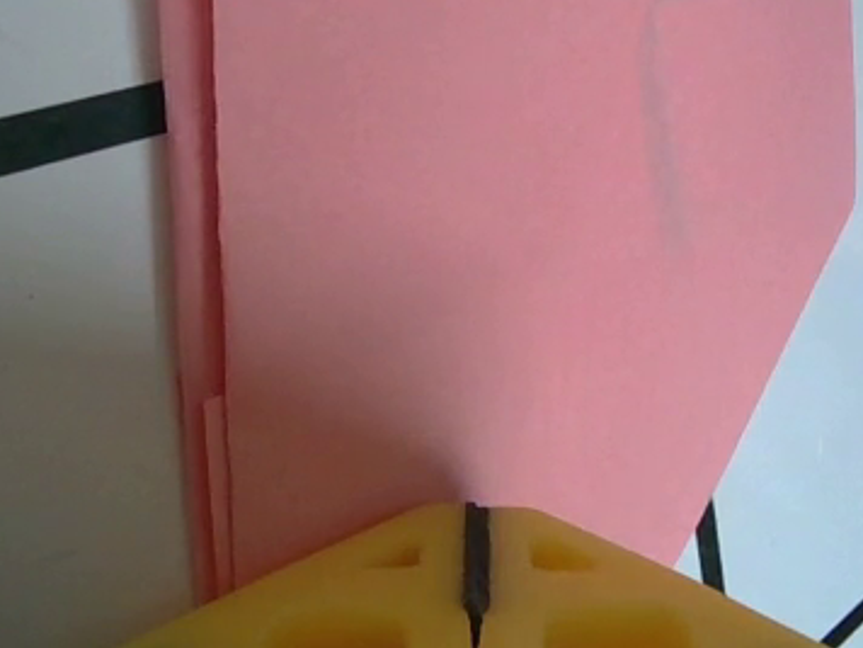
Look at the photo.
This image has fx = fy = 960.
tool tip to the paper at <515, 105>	0.044 meters
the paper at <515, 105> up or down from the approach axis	up
